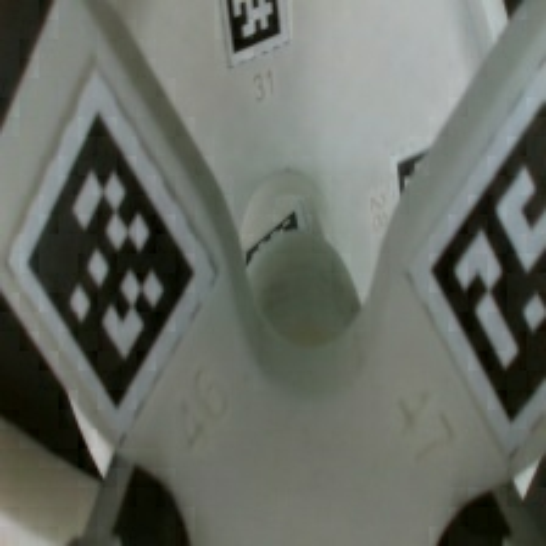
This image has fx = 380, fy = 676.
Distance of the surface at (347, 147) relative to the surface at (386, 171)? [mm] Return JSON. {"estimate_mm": 19}
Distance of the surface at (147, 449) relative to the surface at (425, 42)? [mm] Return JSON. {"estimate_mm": 144}
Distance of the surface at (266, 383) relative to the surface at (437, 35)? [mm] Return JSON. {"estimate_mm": 134}
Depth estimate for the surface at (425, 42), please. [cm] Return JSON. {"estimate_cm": 16.0}
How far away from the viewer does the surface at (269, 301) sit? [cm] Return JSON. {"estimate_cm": 9.3}
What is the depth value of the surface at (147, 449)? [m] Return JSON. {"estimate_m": 0.067}
